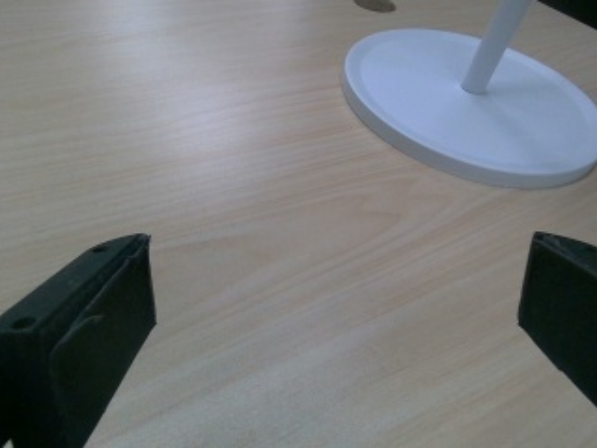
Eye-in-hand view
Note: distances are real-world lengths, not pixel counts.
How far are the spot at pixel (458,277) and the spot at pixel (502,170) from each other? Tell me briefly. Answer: About 9.0 centimetres, straight-line.
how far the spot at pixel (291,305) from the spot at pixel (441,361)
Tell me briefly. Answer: About 7.1 centimetres, straight-line.
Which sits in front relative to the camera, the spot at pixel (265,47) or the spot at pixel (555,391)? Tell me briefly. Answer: The nearer one is the spot at pixel (555,391).
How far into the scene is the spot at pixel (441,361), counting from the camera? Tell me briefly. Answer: Estimated at 17.9 centimetres.
